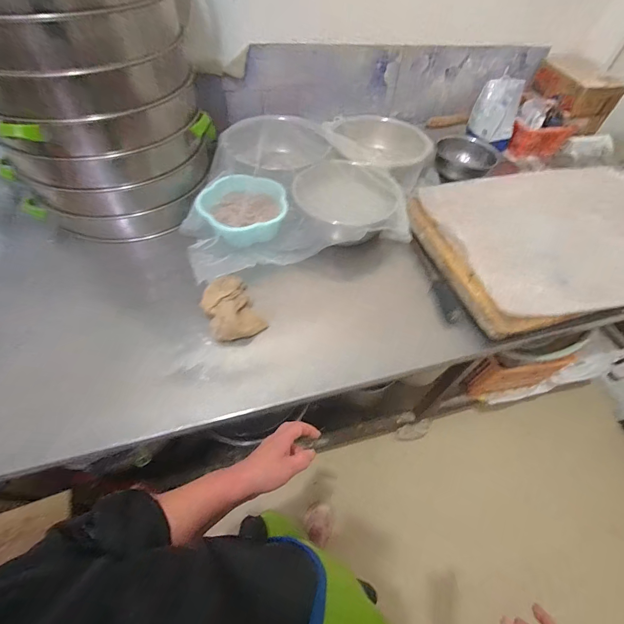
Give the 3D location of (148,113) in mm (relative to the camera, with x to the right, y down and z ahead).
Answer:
(-440, -535, 856)

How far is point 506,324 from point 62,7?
1.22 metres

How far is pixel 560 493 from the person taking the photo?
1465 millimetres

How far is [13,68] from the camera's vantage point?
0.69 metres

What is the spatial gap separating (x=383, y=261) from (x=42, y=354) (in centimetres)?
110.7

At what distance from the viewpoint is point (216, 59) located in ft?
3.77

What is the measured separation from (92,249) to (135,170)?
29.6 cm

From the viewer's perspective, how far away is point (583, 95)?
1391 millimetres

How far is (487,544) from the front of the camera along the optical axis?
141.7 cm

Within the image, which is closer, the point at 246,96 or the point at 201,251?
the point at 201,251

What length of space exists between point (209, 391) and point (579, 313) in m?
0.99

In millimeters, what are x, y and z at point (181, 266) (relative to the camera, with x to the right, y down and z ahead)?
(-478, -168, 1164)

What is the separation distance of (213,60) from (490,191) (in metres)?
1.07

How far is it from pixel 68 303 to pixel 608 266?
1626 mm

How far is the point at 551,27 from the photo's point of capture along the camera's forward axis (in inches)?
60.26

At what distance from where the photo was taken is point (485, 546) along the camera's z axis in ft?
4.63

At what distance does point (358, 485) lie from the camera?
1400 millimetres

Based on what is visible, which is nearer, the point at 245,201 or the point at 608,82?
the point at 245,201

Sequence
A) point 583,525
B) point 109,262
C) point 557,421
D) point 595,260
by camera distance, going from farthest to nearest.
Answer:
point 557,421
point 583,525
point 109,262
point 595,260

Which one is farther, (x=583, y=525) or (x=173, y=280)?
(x=583, y=525)

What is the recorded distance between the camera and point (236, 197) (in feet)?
3.27

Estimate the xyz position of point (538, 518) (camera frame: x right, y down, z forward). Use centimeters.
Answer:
(102.0, 93.2, 143.6)

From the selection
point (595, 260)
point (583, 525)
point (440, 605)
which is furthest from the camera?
point (583, 525)
